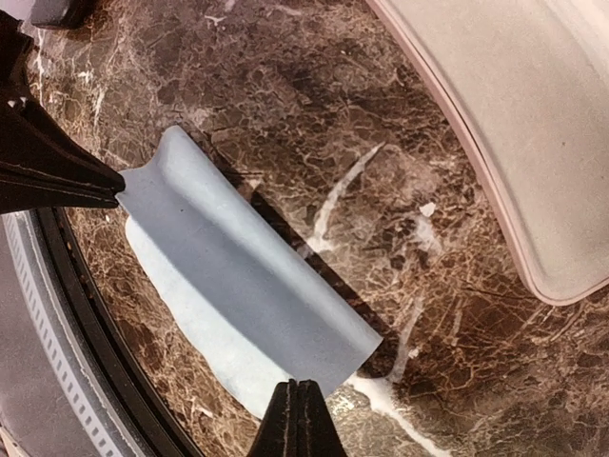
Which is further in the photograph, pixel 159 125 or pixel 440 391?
pixel 159 125

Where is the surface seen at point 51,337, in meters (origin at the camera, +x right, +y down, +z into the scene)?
(-0.212, 0.094, 0.218)

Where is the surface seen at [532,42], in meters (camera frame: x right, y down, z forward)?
(0.097, -0.077, 0.094)

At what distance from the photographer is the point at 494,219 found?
0.343 feet

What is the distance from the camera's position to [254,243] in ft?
0.456

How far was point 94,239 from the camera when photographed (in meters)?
0.193

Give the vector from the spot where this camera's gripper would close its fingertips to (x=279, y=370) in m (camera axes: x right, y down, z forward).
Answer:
(-0.008, 0.011, 0.042)

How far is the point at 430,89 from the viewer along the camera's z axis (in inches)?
4.17

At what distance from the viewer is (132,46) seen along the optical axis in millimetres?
188

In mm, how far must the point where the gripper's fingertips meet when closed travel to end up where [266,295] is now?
50

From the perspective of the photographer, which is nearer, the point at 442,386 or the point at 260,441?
the point at 260,441

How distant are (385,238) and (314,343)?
50 millimetres

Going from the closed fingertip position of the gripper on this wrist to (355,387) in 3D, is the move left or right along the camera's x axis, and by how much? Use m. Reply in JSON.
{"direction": "right", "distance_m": 0.024}

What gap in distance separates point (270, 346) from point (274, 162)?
7.8 centimetres

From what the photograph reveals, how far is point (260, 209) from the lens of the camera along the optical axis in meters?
0.142

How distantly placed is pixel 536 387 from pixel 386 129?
120 mm

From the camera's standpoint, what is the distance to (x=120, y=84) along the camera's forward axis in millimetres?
190

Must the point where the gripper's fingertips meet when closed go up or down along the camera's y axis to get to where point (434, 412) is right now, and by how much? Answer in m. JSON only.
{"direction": "down", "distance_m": 0.022}

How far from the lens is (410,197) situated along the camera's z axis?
0.384ft

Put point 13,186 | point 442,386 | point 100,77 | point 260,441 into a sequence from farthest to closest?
point 100,77, point 442,386, point 13,186, point 260,441

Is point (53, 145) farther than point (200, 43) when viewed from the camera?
No

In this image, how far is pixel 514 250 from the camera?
9.3 cm

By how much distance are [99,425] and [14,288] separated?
0.604 feet

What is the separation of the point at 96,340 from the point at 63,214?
0.335 feet

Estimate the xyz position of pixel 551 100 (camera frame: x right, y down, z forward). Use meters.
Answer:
(0.099, -0.050, 0.093)

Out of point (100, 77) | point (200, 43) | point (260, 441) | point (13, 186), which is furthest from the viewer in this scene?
point (100, 77)

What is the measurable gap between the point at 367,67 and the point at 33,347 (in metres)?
0.364
